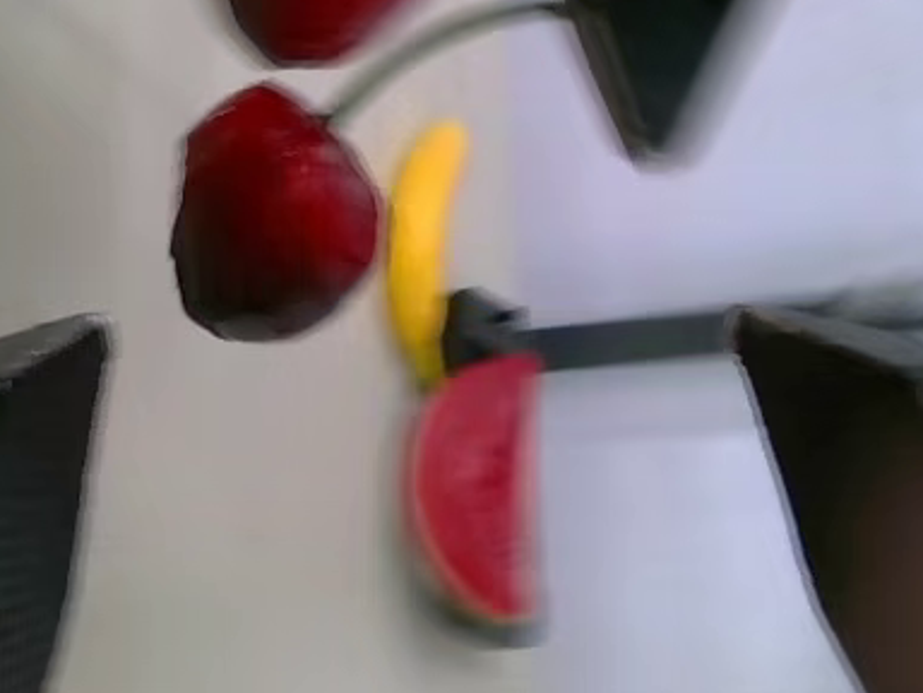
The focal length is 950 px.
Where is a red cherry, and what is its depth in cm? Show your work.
Position in the image: (277, 224)
Opposite edges: (184, 299), (342, 141)
Size in pixels = √((342 - 184)² + (299 - 141)²) = 223 px
Actual size ≈ 2.5 cm
Depth = focal length · actual size / size in pixels = 950 · 2.5 / 223 = 10.7 cm
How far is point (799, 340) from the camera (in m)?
0.09
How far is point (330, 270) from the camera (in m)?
0.10
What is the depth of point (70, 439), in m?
0.09
